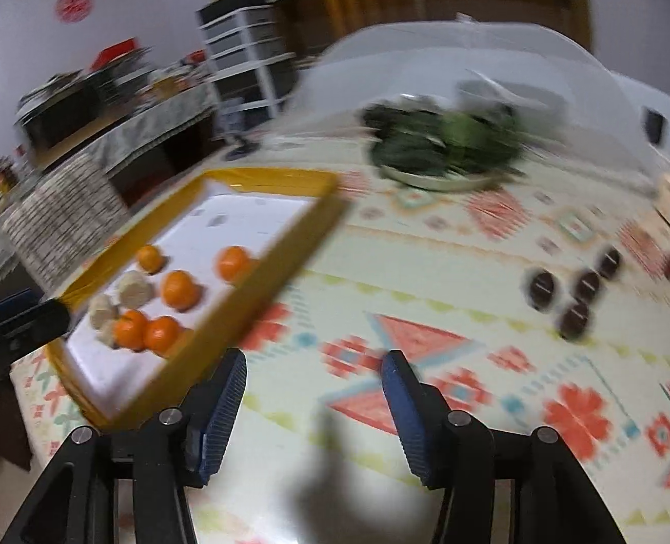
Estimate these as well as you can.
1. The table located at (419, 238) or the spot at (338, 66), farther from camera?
The spot at (338, 66)
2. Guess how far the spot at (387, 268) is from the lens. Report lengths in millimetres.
264 mm
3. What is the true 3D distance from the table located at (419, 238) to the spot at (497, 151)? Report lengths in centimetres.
14.2 cm
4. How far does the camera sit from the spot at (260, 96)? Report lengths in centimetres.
134.4 cm
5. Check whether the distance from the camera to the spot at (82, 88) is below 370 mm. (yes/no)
No
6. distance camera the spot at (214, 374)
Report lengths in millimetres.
97 mm
